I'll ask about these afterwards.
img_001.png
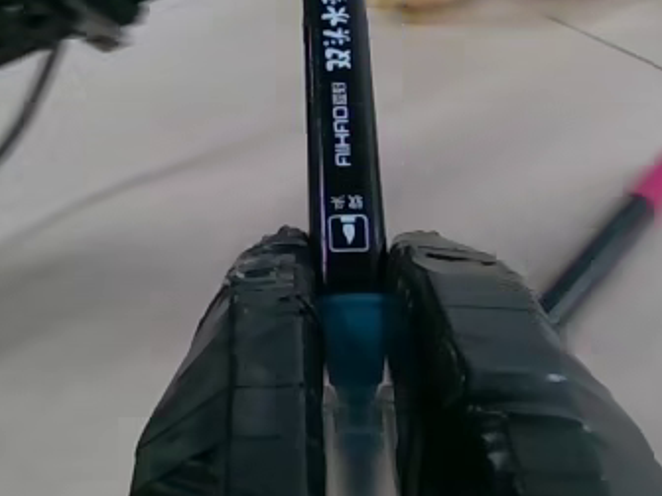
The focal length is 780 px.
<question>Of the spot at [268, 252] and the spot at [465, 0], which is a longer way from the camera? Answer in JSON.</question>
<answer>{"estimate": "spot at [465, 0]"}</answer>
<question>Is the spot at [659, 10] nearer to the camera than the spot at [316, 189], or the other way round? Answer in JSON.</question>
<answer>{"estimate": "spot at [316, 189]"}</answer>
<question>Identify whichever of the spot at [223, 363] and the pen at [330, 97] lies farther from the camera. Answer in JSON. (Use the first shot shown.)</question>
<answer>{"estimate": "pen at [330, 97]"}</answer>
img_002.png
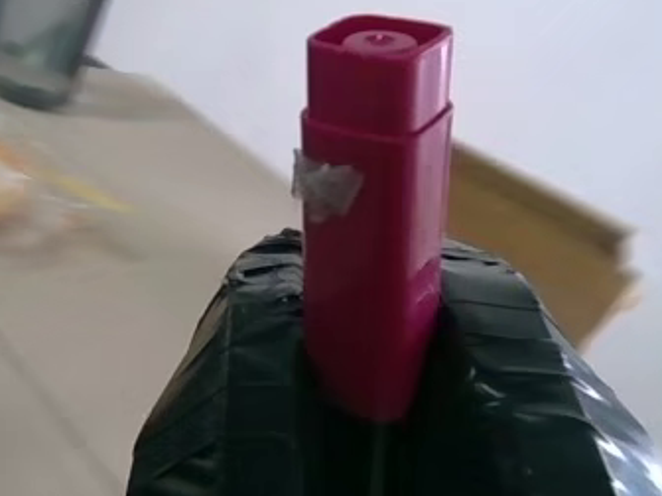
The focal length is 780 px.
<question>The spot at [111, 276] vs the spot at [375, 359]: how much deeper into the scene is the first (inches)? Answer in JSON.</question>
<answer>{"estimate_in": 15.3}</answer>
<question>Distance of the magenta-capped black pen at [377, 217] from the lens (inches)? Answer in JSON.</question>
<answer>{"estimate_in": 2.4}</answer>
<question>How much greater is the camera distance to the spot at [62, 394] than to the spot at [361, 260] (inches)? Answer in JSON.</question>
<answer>{"estimate_in": 11.3}</answer>
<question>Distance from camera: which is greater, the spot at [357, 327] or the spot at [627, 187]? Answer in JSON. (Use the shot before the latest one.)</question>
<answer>{"estimate": "spot at [627, 187]"}</answer>
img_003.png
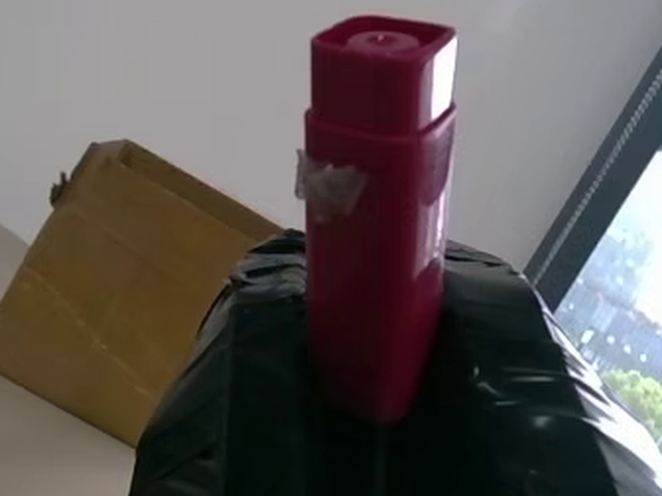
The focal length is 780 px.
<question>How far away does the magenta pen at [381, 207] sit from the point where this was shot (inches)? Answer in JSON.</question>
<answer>{"estimate_in": 2.4}</answer>
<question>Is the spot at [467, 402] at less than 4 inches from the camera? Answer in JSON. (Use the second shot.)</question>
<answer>{"estimate": true}</answer>
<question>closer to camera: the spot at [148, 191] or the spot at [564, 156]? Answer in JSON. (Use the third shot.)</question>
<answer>{"estimate": "spot at [148, 191]"}</answer>
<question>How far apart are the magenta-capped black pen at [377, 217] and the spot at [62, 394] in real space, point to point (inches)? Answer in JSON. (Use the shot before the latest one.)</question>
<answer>{"estimate_in": 12.7}</answer>
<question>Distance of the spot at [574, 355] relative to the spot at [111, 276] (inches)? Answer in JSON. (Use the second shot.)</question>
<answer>{"estimate_in": 16.4}</answer>
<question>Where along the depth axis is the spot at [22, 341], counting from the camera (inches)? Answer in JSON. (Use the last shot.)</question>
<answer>{"estimate_in": 16.1}</answer>
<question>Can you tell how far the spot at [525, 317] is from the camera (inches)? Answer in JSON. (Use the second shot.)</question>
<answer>{"estimate_in": 2.8}</answer>
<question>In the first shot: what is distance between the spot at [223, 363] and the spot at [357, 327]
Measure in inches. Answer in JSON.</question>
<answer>{"estimate_in": 0.9}</answer>
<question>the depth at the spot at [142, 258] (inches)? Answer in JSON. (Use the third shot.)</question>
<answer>{"estimate_in": 16.2}</answer>
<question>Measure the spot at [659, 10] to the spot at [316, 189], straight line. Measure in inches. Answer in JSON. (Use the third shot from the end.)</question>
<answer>{"estimate_in": 13.0}</answer>
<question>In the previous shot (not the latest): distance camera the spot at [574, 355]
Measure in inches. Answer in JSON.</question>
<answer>{"estimate_in": 2.7}</answer>
